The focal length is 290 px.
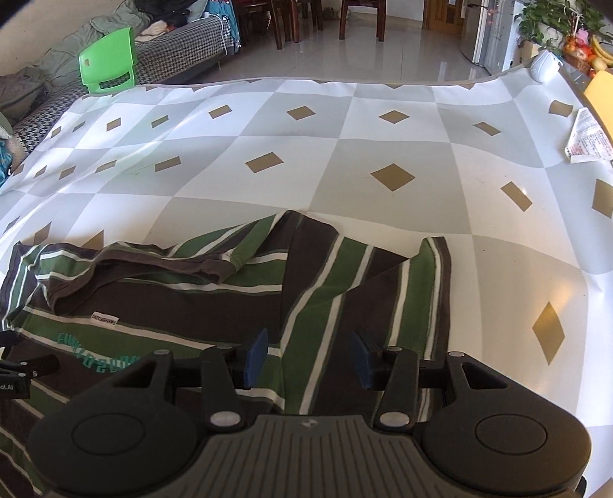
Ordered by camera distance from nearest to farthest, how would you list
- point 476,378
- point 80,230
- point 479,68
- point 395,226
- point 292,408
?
point 476,378, point 292,408, point 395,226, point 80,230, point 479,68

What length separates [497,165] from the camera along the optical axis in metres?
0.337

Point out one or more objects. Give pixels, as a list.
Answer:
- folded paper (588, 141)

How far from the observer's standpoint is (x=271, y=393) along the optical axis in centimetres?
17.2

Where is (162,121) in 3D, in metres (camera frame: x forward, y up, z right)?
(0.564, 0.302, -0.333)

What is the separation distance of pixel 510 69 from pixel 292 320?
67.4cm

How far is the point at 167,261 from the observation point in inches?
9.28

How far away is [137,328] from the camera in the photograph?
0.209 metres

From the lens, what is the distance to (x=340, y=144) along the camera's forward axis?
1.332 ft

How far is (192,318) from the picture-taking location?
0.701 ft

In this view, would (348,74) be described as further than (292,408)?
Yes

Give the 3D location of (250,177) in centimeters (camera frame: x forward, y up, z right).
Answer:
(34.5, 8.8, -6.9)

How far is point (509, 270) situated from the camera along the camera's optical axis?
0.226 m

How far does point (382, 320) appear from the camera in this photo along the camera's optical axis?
0.670 feet

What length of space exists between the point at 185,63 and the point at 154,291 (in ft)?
5.026

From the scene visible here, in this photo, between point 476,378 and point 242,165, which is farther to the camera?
point 242,165

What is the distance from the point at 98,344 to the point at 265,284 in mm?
167

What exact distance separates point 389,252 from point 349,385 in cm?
12.8
